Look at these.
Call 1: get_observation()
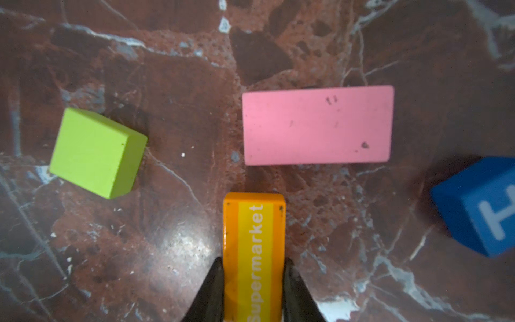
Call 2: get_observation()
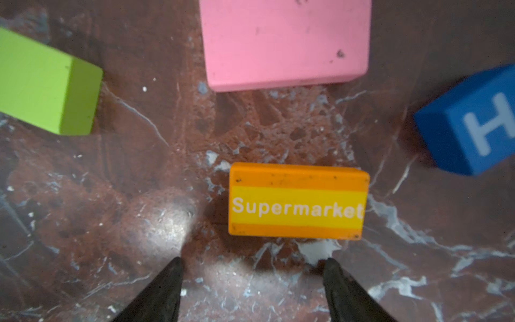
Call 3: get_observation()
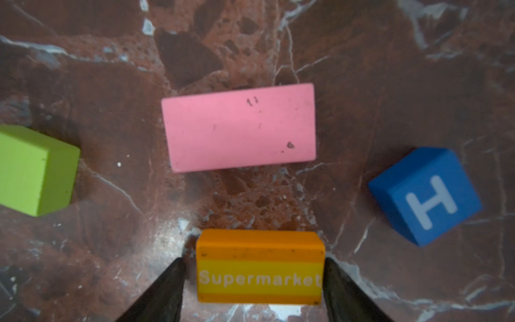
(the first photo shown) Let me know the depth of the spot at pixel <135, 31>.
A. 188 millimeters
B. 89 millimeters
B
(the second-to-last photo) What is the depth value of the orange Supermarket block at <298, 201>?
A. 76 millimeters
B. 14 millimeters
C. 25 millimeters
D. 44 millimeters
A
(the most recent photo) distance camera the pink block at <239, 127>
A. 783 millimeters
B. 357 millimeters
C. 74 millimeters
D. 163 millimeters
C
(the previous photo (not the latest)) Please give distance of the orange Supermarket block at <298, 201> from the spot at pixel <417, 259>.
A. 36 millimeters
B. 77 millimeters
B
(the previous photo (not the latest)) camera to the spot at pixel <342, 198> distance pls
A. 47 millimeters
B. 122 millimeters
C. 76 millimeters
C
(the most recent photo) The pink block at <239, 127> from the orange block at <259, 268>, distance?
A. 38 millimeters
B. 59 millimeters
B
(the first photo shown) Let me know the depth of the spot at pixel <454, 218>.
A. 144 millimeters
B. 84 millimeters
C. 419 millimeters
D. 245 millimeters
B
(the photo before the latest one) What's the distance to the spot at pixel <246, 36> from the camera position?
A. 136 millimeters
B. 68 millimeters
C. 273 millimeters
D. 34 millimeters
B
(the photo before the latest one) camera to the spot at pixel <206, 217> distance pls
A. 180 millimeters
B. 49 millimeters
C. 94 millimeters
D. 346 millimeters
C
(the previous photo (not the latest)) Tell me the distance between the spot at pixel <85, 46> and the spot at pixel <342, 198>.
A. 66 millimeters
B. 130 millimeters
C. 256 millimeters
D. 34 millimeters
B
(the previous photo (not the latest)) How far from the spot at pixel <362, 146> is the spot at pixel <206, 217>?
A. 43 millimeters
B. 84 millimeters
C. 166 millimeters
B
